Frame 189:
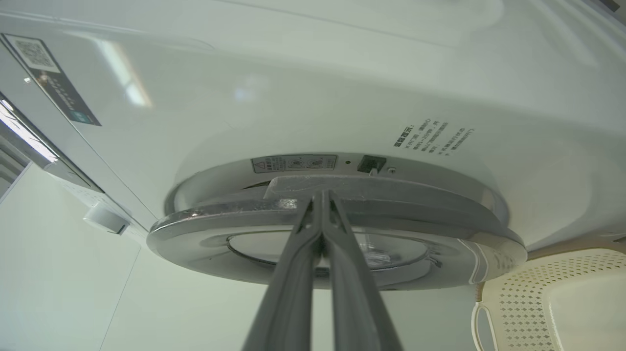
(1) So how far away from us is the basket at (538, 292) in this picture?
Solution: ~40.2 cm
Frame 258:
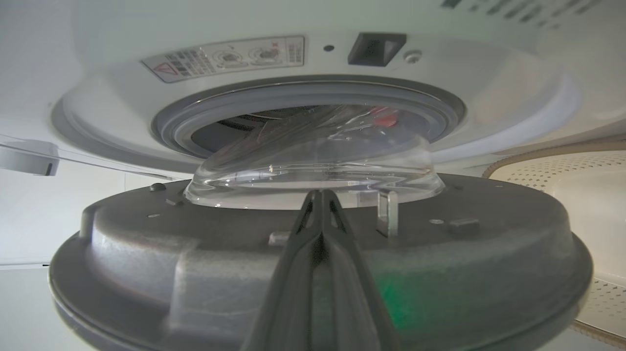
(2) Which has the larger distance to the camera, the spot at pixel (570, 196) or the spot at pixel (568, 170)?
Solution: The spot at pixel (570, 196)
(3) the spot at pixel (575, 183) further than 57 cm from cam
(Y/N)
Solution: N
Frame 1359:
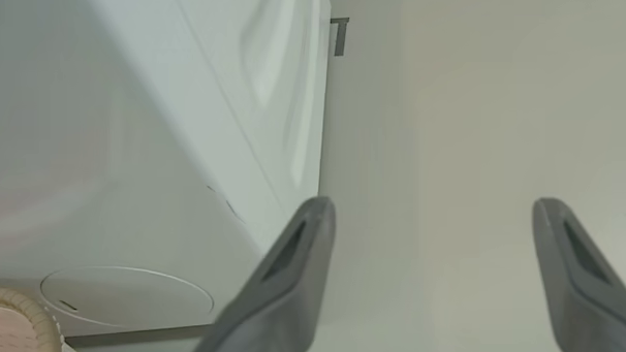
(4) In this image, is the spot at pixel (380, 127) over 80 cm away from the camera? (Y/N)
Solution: N
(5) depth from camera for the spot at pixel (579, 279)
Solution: ~8.2 cm
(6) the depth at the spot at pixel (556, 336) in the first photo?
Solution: ~40.1 cm
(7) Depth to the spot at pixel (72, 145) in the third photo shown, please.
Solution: ~27.4 cm
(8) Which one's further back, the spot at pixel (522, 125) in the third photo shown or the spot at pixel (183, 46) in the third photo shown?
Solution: The spot at pixel (522, 125) in the third photo shown
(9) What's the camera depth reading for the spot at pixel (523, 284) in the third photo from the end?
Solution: ~40.2 cm
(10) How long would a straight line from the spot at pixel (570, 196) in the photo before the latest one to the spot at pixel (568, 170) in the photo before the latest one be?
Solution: ~9.7 cm
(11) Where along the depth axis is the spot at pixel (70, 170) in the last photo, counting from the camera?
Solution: ~28.8 cm
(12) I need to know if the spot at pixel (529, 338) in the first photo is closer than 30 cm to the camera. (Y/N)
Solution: N
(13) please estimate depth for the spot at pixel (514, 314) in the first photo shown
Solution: ~42.0 cm
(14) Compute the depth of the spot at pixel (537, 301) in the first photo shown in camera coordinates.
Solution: ~41.5 cm
